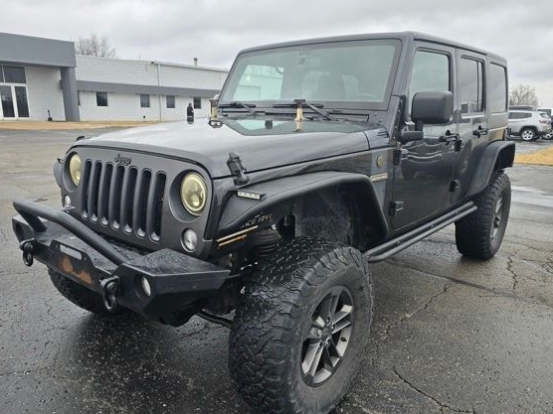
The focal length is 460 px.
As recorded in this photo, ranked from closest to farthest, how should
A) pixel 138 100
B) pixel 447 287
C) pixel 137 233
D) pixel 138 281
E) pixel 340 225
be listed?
pixel 138 281, pixel 137 233, pixel 340 225, pixel 447 287, pixel 138 100

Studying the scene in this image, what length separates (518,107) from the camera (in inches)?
1117

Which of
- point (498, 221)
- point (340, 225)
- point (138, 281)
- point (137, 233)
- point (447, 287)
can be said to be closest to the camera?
point (138, 281)

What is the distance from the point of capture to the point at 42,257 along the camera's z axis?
7.77 ft

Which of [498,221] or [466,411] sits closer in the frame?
[466,411]

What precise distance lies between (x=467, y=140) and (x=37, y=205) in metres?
3.39

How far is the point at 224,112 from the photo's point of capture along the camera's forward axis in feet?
12.2

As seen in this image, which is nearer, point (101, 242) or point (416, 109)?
point (101, 242)

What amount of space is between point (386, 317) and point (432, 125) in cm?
148

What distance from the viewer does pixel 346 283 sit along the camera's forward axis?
2.34 m

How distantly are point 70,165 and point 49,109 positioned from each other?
33.1 m

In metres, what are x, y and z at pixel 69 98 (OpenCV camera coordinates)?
(-14.30, -7.47, 31.73)

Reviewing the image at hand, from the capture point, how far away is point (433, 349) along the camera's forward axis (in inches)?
119

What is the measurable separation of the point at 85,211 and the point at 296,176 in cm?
119

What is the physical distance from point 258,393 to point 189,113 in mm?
2346

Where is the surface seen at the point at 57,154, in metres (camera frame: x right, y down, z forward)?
(-6.67, -1.60, 13.95)

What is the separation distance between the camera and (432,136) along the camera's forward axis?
11.2 feet

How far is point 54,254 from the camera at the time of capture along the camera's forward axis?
7.48ft

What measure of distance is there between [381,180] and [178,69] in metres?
40.0

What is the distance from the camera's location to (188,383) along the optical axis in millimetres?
2603

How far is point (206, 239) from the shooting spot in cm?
197

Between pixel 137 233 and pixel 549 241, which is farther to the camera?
pixel 549 241

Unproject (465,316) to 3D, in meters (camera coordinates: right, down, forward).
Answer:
(1.46, 0.85, 3.52)
